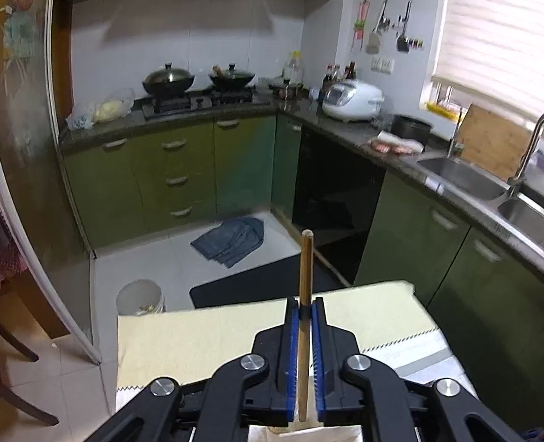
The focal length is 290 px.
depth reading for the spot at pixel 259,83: 201 centimeters
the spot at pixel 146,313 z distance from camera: 120 centimeters
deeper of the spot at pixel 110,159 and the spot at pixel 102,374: the spot at pixel 110,159
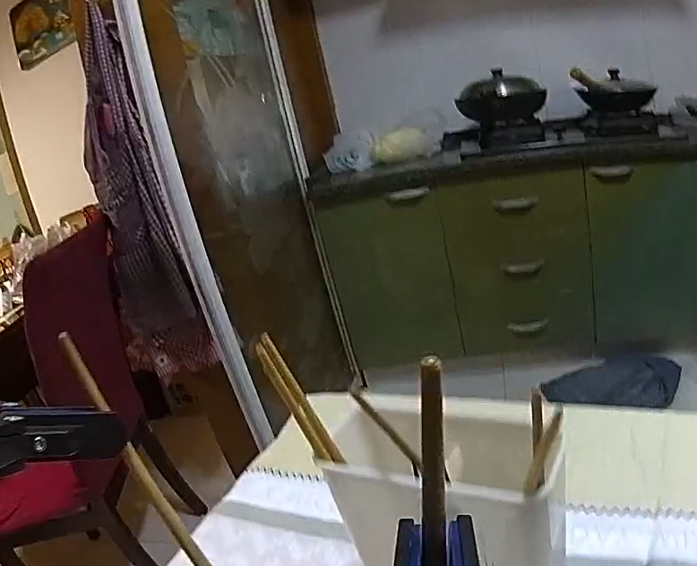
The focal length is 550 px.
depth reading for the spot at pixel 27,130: 262 centimeters
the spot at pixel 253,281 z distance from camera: 143 centimeters
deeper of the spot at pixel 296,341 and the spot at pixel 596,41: the spot at pixel 596,41
